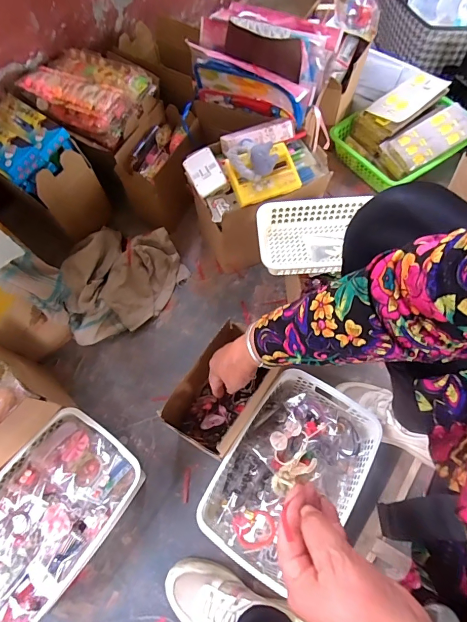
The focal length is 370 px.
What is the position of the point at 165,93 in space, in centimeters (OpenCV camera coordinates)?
(-15.8, -50.4, 86.7)

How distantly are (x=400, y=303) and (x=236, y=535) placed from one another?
0.449m

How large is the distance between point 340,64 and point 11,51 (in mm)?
723

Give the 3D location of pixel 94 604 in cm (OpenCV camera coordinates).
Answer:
(-22.6, 48.0, 61.2)

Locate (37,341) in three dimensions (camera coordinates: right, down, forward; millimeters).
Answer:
(-368, 56, 702)

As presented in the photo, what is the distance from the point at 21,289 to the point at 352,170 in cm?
82.6

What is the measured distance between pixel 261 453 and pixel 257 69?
0.662 metres

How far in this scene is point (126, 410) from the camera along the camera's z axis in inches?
29.17

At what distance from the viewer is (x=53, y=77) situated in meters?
0.803

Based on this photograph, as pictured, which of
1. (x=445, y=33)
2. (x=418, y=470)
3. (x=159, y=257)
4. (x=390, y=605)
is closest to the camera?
(x=390, y=605)

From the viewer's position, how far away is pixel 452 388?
37.3 cm

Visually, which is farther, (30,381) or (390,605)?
(30,381)

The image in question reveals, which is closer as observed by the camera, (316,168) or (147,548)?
(147,548)

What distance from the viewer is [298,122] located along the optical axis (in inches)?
29.07

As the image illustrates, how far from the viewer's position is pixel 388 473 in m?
0.656

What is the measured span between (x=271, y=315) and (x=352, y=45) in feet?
2.568

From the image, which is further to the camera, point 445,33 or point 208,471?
point 445,33

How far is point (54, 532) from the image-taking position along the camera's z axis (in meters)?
0.566

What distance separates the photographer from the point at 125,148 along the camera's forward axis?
2.589 feet

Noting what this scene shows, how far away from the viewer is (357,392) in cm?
69.4

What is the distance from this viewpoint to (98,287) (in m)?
0.775

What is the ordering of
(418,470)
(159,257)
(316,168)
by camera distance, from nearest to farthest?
1. (418,470)
2. (316,168)
3. (159,257)

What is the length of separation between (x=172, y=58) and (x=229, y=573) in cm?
117.6
